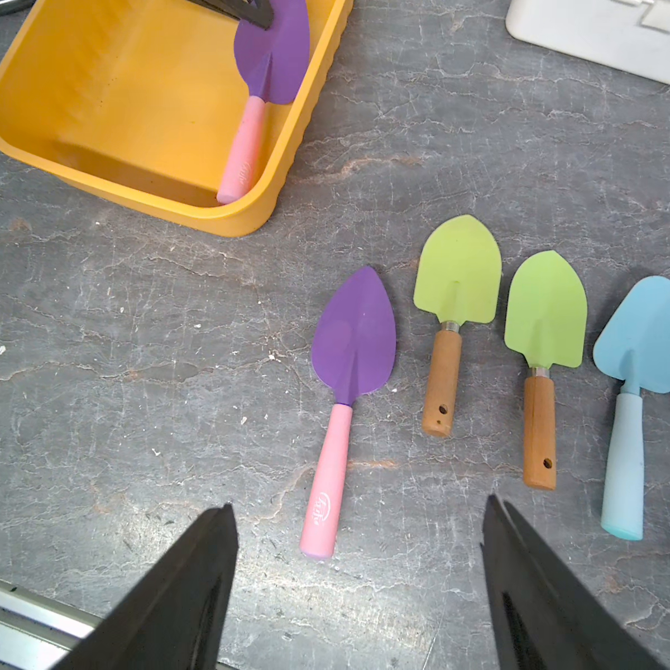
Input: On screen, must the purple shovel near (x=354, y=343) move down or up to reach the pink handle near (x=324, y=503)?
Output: down
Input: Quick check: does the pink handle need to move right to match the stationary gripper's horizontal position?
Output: yes
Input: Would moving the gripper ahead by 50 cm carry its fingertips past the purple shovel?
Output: yes
